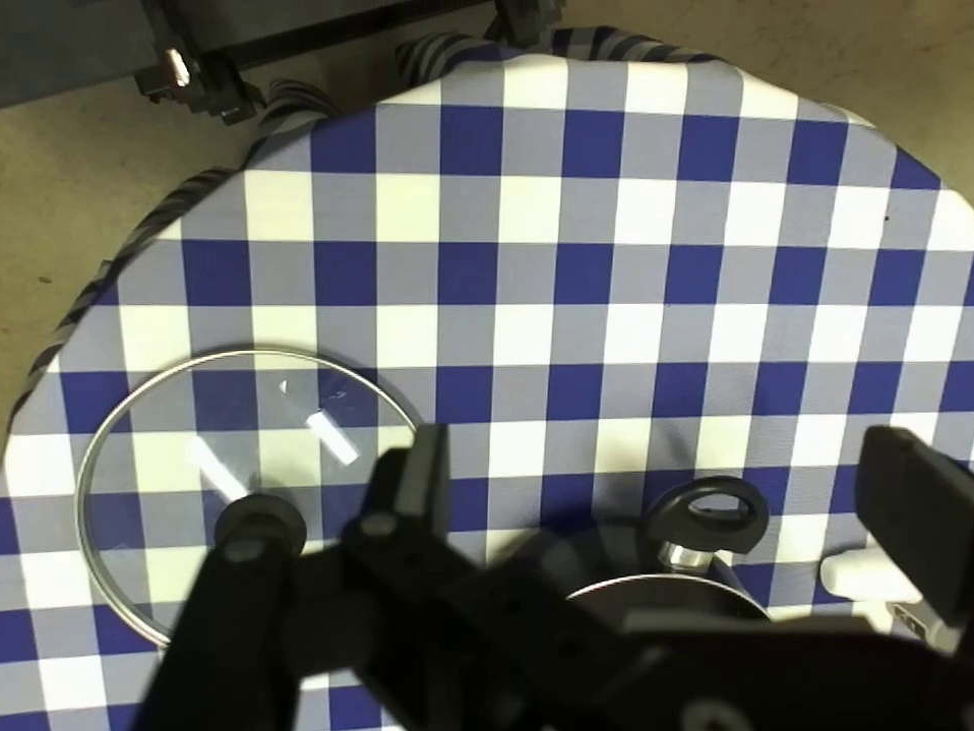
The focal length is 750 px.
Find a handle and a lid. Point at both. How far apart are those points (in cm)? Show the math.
Handle: pixel (701, 530), depth ≈ 47.0 cm
Lid: pixel (262, 420), depth ≈ 51.3 cm
Difference across the image ≈ 29.8 cm
Depth difference = 51.3 − 47.0 = 4.3 cm
Straight-line distance = √(difference across the image² + depth difference²) = √(29.8² + 4.3²) = 30.1 cm
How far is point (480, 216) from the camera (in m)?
0.496
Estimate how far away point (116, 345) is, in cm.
48.4
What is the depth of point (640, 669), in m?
0.080
